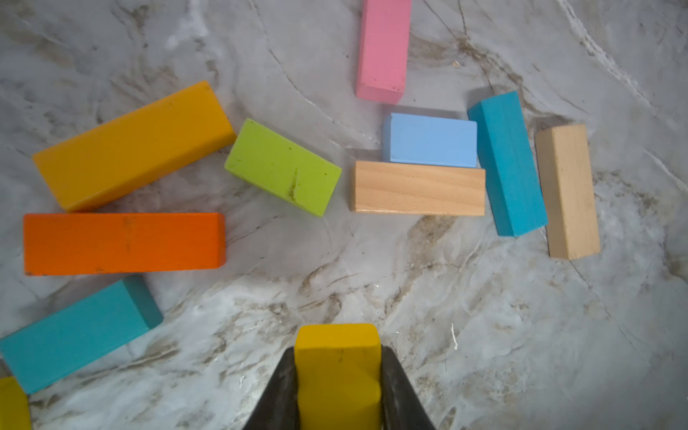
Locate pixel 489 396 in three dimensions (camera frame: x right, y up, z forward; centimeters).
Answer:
(11.1, -11.9, 17.8)

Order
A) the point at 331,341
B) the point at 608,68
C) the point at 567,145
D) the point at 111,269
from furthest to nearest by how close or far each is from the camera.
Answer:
the point at 608,68, the point at 567,145, the point at 111,269, the point at 331,341

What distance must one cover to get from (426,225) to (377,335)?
0.343 feet

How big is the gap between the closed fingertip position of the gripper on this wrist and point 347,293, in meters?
0.064

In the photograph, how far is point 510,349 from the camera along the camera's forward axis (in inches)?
7.13

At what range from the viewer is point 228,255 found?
0.145 meters

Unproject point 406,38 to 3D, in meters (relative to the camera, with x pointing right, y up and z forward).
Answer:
(0.042, 0.108, 0.149)

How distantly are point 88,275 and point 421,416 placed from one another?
178 mm

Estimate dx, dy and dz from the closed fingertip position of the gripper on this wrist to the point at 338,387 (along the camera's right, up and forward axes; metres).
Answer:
(0.000, 0.002, -0.020)

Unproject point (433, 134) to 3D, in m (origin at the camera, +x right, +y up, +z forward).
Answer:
(0.060, 0.053, 0.153)

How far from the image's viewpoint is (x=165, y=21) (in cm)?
14.1

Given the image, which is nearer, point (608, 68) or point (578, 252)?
point (578, 252)

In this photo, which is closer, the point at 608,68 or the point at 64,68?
the point at 64,68

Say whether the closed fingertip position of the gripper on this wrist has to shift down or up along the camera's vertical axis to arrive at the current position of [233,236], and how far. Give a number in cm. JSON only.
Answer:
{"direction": "up", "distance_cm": 4.3}

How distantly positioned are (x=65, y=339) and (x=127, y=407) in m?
0.050

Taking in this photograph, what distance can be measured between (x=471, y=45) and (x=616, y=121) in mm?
140

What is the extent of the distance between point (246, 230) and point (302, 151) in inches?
2.21

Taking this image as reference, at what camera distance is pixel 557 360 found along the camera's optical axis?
188 mm

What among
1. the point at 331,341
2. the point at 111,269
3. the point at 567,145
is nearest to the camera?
the point at 331,341

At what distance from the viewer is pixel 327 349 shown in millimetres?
78

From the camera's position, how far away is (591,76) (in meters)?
0.193

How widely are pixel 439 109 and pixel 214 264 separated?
0.173 metres

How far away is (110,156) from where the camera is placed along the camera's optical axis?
12.5 cm

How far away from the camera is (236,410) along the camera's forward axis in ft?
0.483

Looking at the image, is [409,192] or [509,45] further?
[509,45]

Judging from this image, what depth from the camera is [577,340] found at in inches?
7.54

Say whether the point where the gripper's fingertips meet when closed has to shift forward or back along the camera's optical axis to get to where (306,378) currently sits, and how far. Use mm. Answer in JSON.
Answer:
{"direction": "back", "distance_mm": 19}
